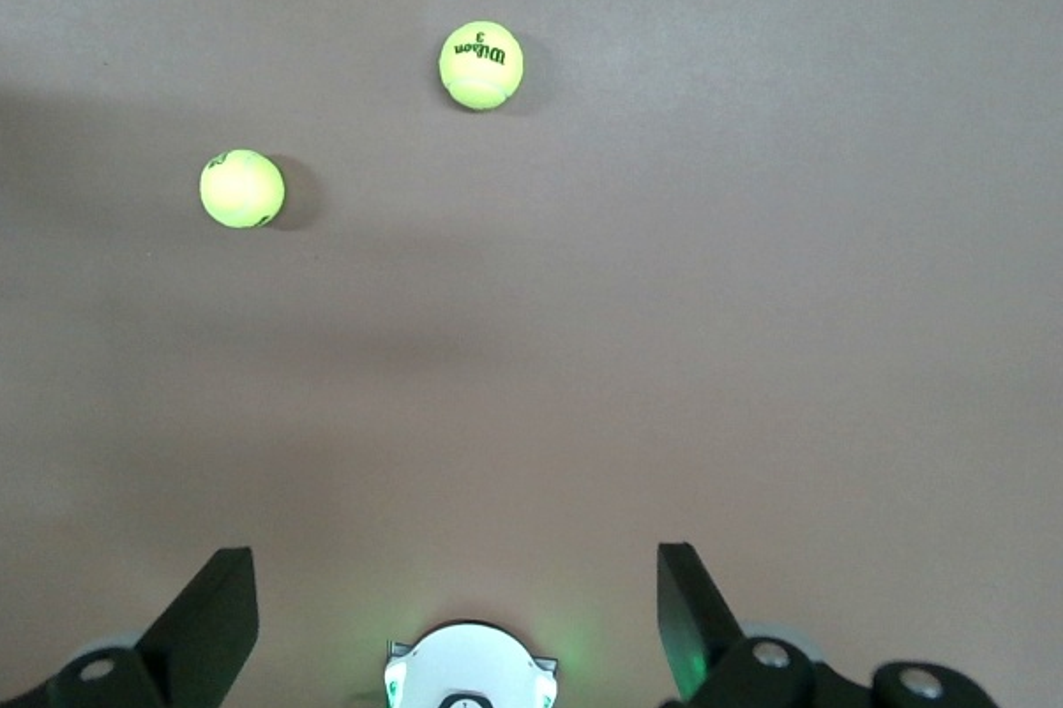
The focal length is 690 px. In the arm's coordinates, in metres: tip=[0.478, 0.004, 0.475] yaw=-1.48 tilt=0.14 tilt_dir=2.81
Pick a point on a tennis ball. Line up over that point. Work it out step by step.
Tennis ball: at (481, 59)
Where the gripper would land: (515, 245)
Gap right in the image ≈ -0.024 m
Gap up in the image ≈ 0.157 m
Image right, in the arm's axes = (cos(yaw), sin(yaw)) = (cos(-1.48), sin(-1.48)) = (0.091, -0.996)
Image up, in the arm's axes = (-sin(yaw), cos(yaw)) = (0.996, 0.091)
Move = gap right · image right + gap up · image up = -0.024 · (0.091, -0.996) + 0.157 · (0.996, 0.091) = (0.154, 0.038) m
Goal = tip + move = (0.478, 0.004) + (0.154, 0.038) = (0.632, 0.042) m
Distance to move = √(0.154² + 0.038²) = 0.159 m
Lined up to begin with (within 0.02 m)? 0.159 ≥ 0.02, so no
